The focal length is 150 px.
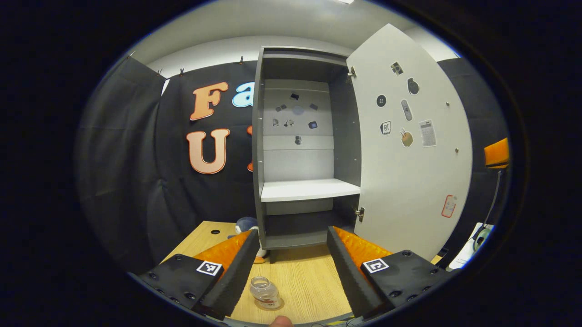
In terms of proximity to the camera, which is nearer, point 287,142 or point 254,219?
point 254,219

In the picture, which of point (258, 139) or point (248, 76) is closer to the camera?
point (258, 139)

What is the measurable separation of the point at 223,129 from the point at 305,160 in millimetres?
573

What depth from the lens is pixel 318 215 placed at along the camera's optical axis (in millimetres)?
683

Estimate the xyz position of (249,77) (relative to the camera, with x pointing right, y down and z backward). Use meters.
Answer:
(-0.300, -0.751, -0.870)

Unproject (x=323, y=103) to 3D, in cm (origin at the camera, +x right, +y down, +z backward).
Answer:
(19.0, -39.8, -73.8)

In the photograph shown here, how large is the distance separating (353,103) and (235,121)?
713mm

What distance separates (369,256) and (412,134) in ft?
1.08

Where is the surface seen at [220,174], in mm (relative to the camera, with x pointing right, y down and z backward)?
(-443, 65, -854)

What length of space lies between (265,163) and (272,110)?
32.3 centimetres

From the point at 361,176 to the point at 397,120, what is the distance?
0.26 meters

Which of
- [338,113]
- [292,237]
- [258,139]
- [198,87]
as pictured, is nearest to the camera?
[258,139]

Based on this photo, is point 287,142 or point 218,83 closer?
point 287,142

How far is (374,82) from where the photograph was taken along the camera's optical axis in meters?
0.33

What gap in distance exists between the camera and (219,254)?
8.7 centimetres

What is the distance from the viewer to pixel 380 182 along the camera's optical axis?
37.0 cm

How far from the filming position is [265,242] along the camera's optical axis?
0.44 meters

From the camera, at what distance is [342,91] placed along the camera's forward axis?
575 millimetres

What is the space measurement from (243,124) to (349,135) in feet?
2.11

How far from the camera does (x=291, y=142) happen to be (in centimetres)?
72.3

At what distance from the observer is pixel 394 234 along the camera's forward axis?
0.28 meters

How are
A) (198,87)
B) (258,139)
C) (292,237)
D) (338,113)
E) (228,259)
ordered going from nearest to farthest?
1. (228,259)
2. (258,139)
3. (292,237)
4. (338,113)
5. (198,87)

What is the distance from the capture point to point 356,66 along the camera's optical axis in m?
0.39
